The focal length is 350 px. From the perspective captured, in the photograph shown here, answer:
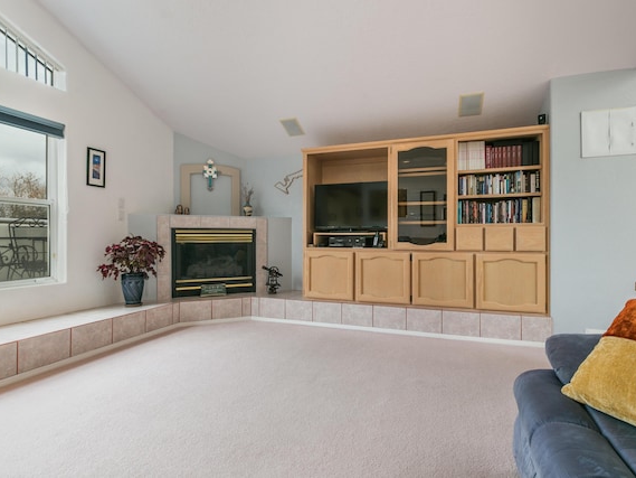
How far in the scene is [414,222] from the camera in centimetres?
364

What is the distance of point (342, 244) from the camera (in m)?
3.98

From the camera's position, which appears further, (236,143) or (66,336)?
(236,143)

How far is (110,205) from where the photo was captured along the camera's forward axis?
12.1 feet

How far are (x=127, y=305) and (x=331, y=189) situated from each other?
244 centimetres

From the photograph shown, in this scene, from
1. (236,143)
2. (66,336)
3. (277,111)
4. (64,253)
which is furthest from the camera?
(236,143)

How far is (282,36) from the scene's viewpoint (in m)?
2.88

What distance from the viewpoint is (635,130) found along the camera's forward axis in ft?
9.04

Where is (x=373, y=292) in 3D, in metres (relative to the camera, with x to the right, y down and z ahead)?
(0.60, 0.57, 3.73)

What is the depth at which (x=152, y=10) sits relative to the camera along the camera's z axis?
111 inches

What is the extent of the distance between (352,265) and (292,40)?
2202 mm

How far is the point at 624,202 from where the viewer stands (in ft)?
9.19

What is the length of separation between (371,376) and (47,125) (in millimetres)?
3372

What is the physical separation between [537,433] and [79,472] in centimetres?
167

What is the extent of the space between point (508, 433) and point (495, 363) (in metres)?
1.06

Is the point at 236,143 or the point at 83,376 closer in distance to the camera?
the point at 83,376

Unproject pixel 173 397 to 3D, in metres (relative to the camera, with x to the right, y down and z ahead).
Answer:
(-0.84, 0.92, 2.08)

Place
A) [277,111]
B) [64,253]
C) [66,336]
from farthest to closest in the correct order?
[277,111] > [64,253] > [66,336]

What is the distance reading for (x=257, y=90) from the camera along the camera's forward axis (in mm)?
3565

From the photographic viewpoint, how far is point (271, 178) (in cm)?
495

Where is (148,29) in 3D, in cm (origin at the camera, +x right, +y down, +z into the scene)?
(-142, -176, 301)

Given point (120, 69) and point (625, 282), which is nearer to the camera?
point (625, 282)

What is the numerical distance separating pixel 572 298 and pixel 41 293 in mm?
4525
